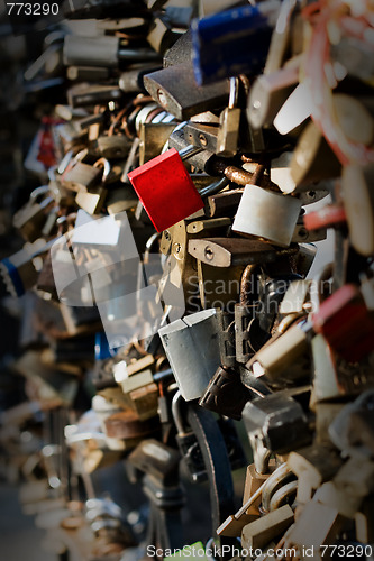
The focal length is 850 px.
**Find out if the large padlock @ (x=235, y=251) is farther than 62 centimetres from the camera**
No

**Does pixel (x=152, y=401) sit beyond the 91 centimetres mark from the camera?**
No

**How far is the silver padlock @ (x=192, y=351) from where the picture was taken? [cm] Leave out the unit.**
48.2

